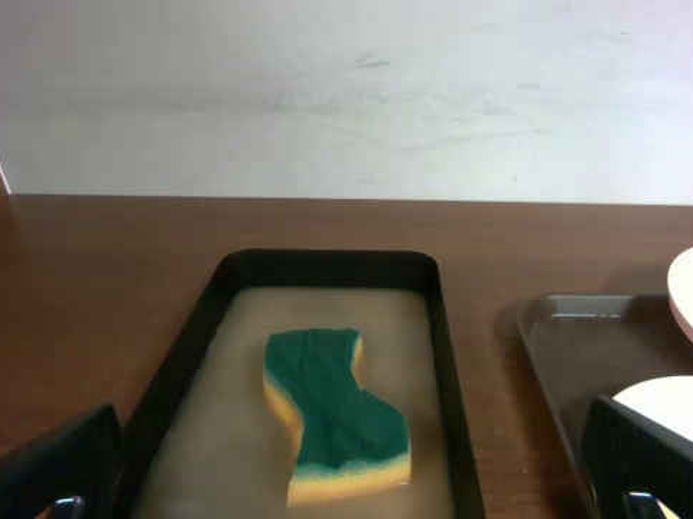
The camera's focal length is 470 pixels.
[request] whats closer to the camera the spot at pixel (x=103, y=466) or the spot at pixel (x=513, y=287)
[A] the spot at pixel (x=513, y=287)
[B] the spot at pixel (x=103, y=466)
[reply] B
[request] Identify whichever of the spot at pixel (x=474, y=352) and the spot at pixel (x=217, y=170) lies farther from the camera.
[A] the spot at pixel (x=217, y=170)
[B] the spot at pixel (x=474, y=352)
[reply] A
[request] Need to know the nearer one: the spot at pixel (x=412, y=152) or the spot at pixel (x=263, y=296).
[A] the spot at pixel (x=412, y=152)
[B] the spot at pixel (x=263, y=296)
[reply] B
[request] Is the gap between the camera and the spot at pixel (x=683, y=208) smaller than 20 cm?
[A] Yes
[B] No
[reply] B
[request] Estimate the real-world distance between the spot at pixel (x=474, y=352) and the spot at pixel (x=683, y=208).
[A] 42.3 cm
[B] 23.3 cm
[reply] A
[request] Length of the straight line joining the spot at pixel (x=513, y=287) and the spot at pixel (x=412, y=152)?
[A] 6.5 cm
[B] 12.3 cm
[C] 44.5 cm
[D] 23.4 cm
[reply] D
